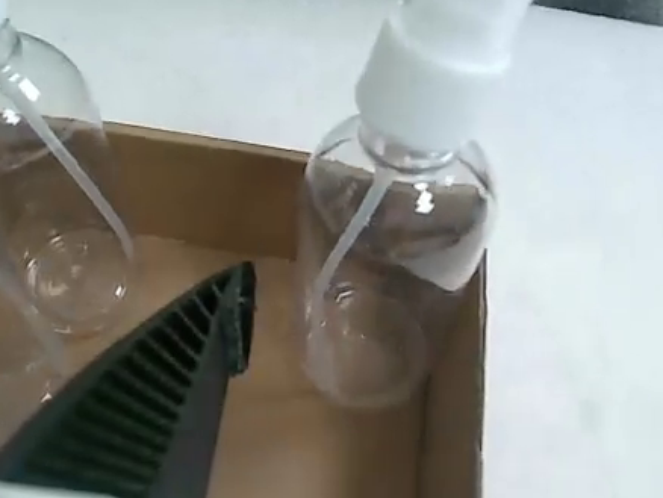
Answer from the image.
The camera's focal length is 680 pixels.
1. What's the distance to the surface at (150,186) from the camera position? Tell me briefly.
21.5 centimeters or so.
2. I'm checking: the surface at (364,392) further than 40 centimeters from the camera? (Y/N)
N
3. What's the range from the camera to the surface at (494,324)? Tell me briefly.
I'd estimate 23.9 centimeters.
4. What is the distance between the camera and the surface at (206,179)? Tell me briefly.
It's 20.8 centimeters away.
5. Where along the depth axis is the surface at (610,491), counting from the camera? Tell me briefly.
21.1 centimeters, roughly.
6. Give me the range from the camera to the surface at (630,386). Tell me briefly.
About 23.4 centimeters.
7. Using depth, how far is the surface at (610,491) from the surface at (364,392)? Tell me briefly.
Somewhere around 7.8 centimeters.
